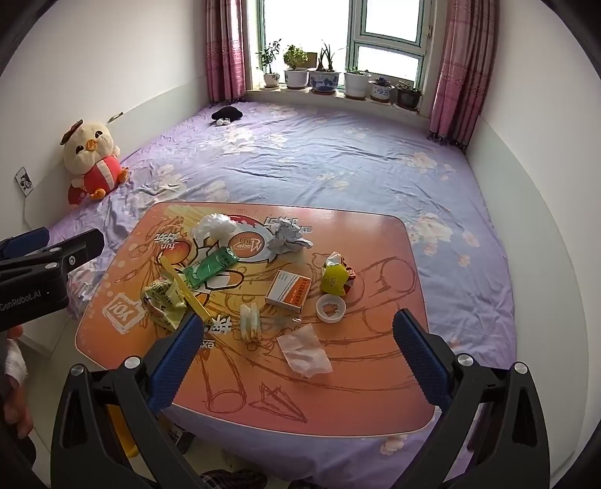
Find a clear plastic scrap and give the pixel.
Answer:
(304, 350)

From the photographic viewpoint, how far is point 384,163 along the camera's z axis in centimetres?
109.9

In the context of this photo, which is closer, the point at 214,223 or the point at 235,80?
the point at 214,223

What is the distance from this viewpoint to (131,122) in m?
1.057

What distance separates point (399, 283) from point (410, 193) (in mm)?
752

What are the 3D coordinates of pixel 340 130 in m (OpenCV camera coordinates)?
(0.260, -0.752, 1.328)

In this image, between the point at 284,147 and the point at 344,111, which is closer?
the point at 284,147

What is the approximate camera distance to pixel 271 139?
1.241 metres

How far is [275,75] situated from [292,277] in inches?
75.12

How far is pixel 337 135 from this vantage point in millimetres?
1280

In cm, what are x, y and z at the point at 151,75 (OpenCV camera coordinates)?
(-103.1, -119.6, 100.7)

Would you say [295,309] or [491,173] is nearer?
[295,309]

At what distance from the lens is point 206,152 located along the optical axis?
1.152 metres

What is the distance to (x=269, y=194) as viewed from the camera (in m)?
0.888

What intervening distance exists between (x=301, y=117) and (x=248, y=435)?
5.609 ft

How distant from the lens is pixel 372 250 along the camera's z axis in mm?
380

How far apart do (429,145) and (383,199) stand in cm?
77.7

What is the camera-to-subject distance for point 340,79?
144.4cm
